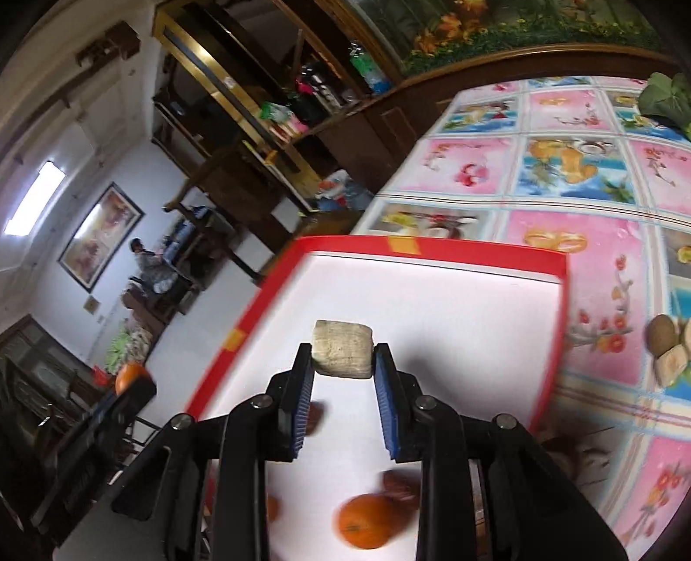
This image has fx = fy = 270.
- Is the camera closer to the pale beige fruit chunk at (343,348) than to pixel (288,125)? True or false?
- True
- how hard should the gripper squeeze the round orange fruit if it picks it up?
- gently, so it doesn't bruise
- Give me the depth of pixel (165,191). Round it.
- About 3.8 m.
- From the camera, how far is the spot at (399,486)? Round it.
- It's 0.1 m away.
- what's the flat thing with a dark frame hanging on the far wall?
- it's a framed picture.
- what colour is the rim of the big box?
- red
